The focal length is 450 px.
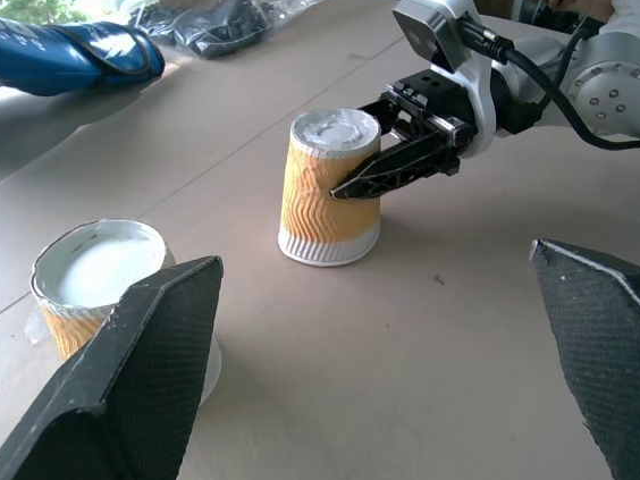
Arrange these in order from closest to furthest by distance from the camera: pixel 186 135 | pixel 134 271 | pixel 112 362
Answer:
pixel 112 362, pixel 134 271, pixel 186 135

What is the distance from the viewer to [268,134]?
0.444 m

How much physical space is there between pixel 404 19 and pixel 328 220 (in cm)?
13.2

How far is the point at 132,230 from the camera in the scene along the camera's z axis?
0.205 metres

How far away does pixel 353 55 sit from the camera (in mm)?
597

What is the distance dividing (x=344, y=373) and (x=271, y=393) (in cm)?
4.0

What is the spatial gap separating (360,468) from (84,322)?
13.7 cm

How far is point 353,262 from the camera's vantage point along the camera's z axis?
1.006ft

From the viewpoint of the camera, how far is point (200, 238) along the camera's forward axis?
32.9 centimetres

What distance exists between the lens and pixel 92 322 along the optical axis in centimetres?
18.1

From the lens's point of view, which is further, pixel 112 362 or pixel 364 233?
pixel 364 233

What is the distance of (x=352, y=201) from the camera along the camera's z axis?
0.288 m

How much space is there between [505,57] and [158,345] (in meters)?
0.244

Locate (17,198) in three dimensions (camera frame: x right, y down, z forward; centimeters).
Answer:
(-24.7, -3.4, 37.1)

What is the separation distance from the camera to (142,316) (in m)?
0.070

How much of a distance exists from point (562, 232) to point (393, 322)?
0.540ft

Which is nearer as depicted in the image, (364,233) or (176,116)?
(364,233)

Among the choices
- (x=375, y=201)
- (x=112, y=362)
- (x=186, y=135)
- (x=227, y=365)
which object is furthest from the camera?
(x=186, y=135)

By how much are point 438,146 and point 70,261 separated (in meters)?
0.214

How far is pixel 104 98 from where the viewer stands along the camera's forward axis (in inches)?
19.82

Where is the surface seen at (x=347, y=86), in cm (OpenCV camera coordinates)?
(3.3, -18.0, 52.6)

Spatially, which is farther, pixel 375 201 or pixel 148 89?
pixel 148 89

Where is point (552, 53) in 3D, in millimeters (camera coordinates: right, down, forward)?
(155, -125, 291)
